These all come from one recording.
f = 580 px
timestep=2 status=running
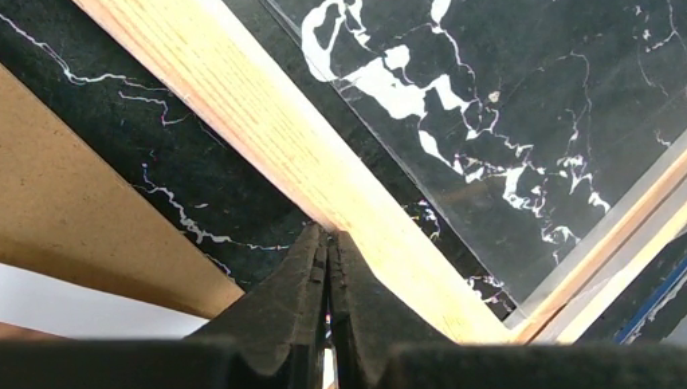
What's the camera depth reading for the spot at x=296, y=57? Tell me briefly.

0.140 meters.

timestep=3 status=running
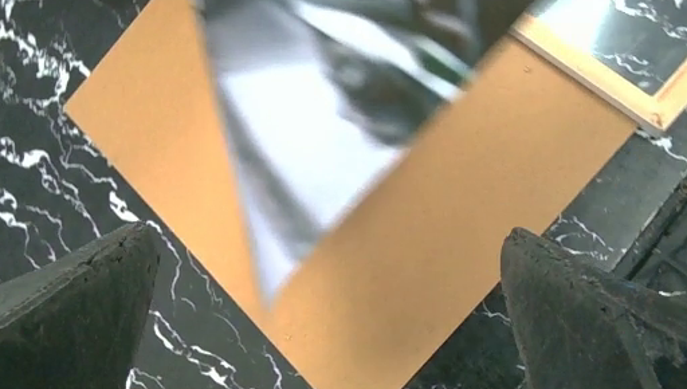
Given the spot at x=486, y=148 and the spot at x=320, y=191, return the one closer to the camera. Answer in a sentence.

I'd say the spot at x=320, y=191.

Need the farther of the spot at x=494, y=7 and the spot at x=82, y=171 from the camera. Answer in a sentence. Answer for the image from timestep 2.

I'd go with the spot at x=494, y=7.

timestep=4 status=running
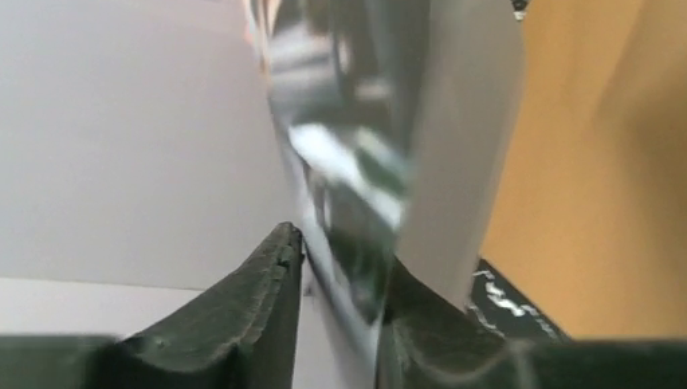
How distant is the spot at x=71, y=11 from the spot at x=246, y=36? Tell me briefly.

Around 0.212 meters, point to point.

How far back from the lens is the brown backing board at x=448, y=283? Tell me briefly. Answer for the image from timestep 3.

0.431 meters or so.

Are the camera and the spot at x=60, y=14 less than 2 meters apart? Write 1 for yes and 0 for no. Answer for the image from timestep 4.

1

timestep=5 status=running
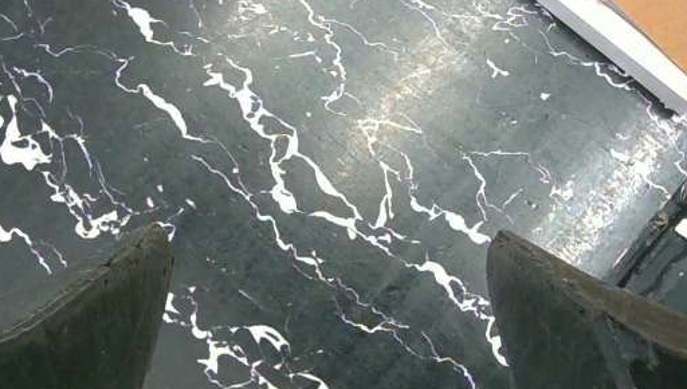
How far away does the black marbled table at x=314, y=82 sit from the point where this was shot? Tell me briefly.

0.383 meters or so.

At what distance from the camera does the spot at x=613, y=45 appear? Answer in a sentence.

That's 0.348 meters.

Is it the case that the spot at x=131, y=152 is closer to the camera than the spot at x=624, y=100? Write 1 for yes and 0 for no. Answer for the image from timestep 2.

1

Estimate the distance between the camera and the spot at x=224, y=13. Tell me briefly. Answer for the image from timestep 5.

0.393 meters, roughly.

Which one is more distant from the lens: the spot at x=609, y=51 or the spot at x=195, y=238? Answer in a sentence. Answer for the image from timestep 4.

The spot at x=195, y=238 is the farther one.

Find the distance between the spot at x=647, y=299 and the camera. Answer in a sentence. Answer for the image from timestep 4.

It's about 0.430 meters away.

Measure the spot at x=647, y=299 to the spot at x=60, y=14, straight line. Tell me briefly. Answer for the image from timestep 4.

~0.668 meters

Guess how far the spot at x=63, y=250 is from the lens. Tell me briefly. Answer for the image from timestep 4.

Maybe 0.765 meters.

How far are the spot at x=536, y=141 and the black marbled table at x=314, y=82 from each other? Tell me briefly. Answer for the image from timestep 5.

0.147 meters or so.

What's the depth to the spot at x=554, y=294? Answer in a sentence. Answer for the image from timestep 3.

The depth is 0.115 meters.

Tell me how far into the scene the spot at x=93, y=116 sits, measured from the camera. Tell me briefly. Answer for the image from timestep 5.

About 0.398 meters from the camera.

